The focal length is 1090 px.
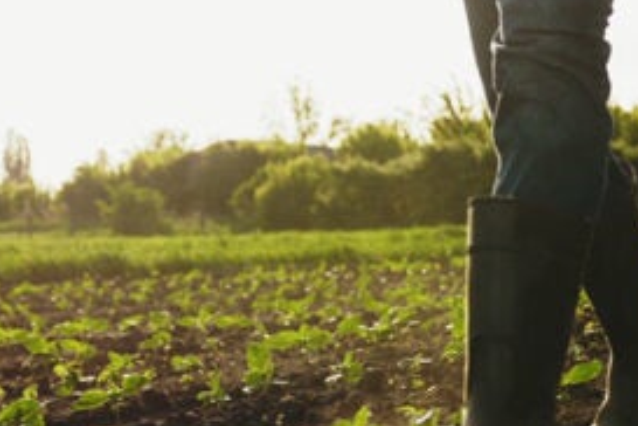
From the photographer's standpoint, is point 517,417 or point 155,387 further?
point 155,387

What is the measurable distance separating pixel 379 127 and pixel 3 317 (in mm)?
50779

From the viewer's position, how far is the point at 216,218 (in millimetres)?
58187

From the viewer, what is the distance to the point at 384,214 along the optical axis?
1385 inches

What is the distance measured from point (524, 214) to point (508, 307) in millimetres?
158

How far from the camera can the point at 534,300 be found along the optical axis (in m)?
1.74

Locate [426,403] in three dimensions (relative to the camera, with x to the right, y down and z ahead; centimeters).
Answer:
(30, 53, 302)

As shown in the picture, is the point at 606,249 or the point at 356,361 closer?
the point at 606,249

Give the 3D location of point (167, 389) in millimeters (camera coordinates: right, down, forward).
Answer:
(-475, 554, 3433)

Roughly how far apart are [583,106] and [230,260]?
1264 cm

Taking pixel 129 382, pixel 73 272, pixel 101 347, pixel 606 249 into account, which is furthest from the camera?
pixel 73 272

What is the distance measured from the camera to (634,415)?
2.20m

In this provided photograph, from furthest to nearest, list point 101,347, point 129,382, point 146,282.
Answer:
point 146,282, point 101,347, point 129,382

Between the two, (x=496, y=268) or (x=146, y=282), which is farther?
(x=146, y=282)

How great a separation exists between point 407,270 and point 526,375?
9.30 m

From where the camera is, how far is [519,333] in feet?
5.65

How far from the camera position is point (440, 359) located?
12.0ft

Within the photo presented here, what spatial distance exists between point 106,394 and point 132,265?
11653mm

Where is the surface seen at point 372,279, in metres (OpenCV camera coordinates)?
(0.50, 0.62, 10.11)

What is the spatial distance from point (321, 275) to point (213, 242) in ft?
26.7

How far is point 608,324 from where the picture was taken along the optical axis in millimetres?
2276

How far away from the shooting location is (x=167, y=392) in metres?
3.36

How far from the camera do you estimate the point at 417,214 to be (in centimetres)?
3444
